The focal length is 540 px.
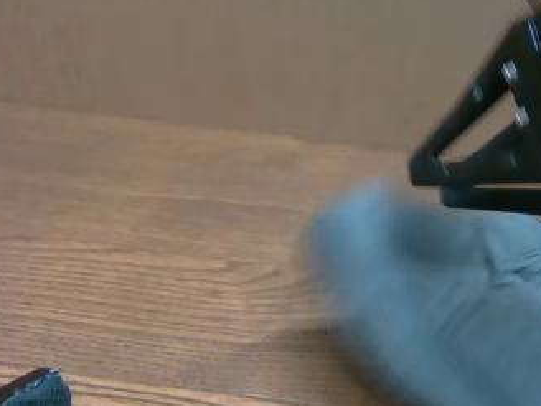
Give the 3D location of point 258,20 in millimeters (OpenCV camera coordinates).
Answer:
(-11, -186, 554)

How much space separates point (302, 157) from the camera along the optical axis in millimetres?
572

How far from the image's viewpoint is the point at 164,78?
1.983 ft

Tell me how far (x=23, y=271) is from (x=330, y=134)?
34.8 cm

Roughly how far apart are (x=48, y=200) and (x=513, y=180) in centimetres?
38.8

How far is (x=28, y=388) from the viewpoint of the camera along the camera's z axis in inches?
3.44

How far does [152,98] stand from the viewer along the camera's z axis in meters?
0.619

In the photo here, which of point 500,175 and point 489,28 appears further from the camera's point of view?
point 489,28

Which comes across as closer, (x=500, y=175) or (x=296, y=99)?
(x=500, y=175)

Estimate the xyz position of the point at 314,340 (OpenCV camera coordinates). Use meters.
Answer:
(0.028, 0.087, 0.337)

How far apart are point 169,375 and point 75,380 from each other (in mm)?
50

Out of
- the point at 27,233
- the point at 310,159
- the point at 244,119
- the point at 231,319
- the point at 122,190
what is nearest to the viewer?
the point at 231,319

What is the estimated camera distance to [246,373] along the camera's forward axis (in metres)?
0.313

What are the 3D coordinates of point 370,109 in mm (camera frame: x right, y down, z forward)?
(111, -102, 584)

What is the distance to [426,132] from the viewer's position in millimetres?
586

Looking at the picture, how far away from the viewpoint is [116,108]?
0.633 m

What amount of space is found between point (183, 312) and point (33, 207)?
18.3cm

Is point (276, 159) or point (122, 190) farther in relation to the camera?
point (276, 159)

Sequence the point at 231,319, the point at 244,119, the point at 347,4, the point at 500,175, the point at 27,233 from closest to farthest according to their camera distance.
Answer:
1. the point at 500,175
2. the point at 231,319
3. the point at 27,233
4. the point at 347,4
5. the point at 244,119

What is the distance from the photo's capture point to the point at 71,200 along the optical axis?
18.48 inches

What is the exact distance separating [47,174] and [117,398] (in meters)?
0.277

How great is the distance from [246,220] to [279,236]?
0.036 m

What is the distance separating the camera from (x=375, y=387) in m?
0.307
